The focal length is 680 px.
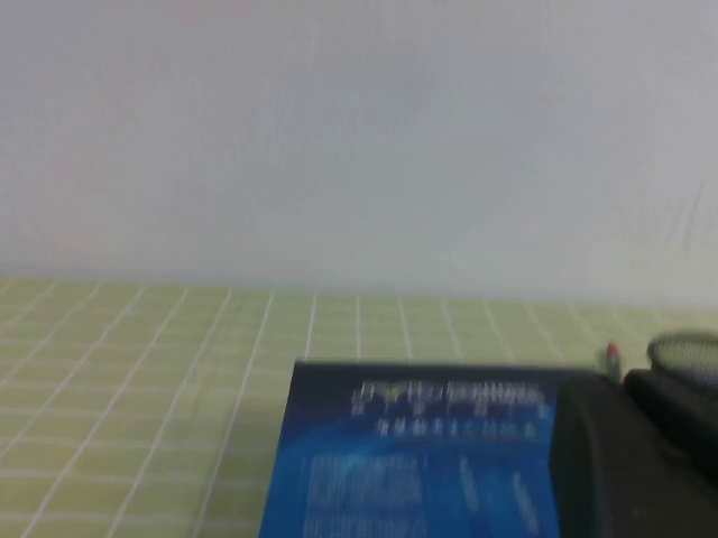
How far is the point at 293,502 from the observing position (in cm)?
33.3

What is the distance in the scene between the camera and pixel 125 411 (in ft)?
1.673

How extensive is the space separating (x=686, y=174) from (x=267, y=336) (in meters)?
0.471

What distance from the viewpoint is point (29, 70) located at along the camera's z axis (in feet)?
2.176

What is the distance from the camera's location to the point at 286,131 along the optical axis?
2.271 ft

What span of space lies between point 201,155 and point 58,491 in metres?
0.380

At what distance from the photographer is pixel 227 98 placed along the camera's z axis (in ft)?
2.217

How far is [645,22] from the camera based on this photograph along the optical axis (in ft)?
2.178

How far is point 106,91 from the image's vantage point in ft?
2.203

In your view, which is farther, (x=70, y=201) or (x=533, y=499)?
(x=70, y=201)

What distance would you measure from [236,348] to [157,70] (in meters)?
0.282

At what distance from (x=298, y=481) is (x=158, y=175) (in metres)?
0.453

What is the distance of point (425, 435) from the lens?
15.28 inches

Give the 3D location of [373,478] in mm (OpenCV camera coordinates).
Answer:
(11, 103, 351)

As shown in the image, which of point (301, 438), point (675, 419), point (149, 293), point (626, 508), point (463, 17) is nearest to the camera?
point (626, 508)

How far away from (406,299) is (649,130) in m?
0.305

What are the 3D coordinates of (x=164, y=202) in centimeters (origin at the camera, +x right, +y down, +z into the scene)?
(-19.9, -8.0, 72.3)

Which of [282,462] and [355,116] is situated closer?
[282,462]

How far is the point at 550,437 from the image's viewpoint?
1.275ft

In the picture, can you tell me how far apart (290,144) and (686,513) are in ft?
2.156

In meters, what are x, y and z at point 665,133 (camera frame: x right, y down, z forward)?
(0.324, -0.149, 0.709)

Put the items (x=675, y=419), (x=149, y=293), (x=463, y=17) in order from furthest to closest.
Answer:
1. (x=149, y=293)
2. (x=463, y=17)
3. (x=675, y=419)

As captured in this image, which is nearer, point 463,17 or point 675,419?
point 675,419
